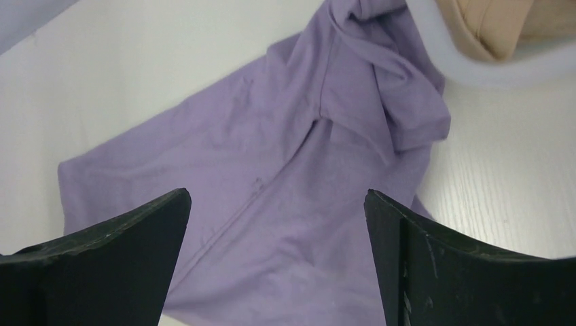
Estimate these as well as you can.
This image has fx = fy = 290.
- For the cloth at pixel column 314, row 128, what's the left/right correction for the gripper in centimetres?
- 4cm right.
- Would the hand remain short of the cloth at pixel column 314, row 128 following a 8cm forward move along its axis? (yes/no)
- Yes.
